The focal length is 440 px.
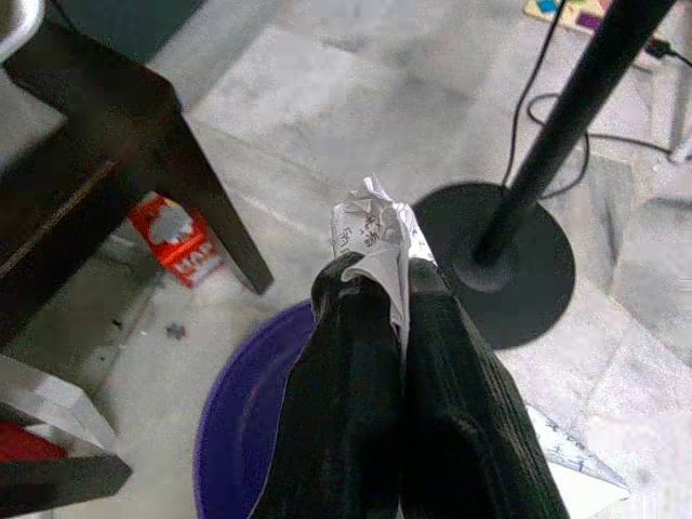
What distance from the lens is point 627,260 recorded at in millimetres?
727

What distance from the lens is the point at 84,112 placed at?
1.058ft

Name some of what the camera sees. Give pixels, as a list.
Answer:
- crumpled paper [374,233]

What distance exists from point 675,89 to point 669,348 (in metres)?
0.51

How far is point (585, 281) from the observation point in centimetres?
71.5

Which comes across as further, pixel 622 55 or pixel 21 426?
pixel 21 426

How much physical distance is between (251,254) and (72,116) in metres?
0.32

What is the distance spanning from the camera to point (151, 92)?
0.33 meters

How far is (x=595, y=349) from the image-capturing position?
675mm

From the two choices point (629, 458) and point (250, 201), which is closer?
point (629, 458)

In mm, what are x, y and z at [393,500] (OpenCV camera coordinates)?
(6, 35, 62)

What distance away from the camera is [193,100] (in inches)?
34.32

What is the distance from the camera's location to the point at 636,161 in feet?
2.60

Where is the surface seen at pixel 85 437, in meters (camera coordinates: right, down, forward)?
(-0.359, 0.250, 0.592)

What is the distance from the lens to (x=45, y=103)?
0.33 meters

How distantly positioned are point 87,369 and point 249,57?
661 millimetres

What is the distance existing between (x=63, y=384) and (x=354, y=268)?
586 mm

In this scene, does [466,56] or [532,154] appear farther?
[466,56]
